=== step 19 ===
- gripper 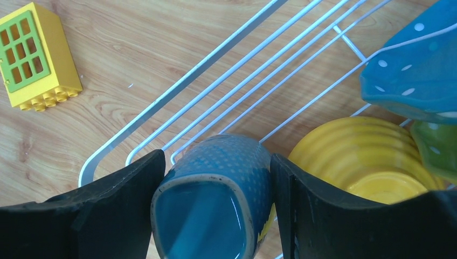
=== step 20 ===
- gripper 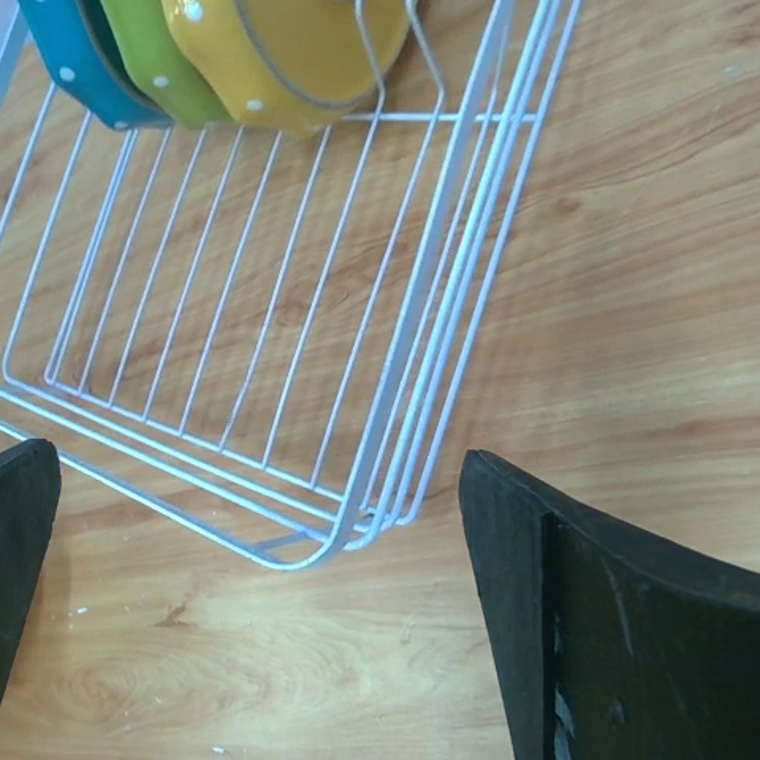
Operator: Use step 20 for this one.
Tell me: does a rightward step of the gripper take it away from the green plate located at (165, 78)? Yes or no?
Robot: Yes.
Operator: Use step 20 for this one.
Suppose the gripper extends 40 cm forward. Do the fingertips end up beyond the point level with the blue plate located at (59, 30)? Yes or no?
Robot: Yes.
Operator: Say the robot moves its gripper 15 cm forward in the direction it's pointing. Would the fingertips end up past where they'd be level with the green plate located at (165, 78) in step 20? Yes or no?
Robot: No.
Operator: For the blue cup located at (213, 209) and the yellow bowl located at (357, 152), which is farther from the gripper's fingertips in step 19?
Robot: yellow bowl
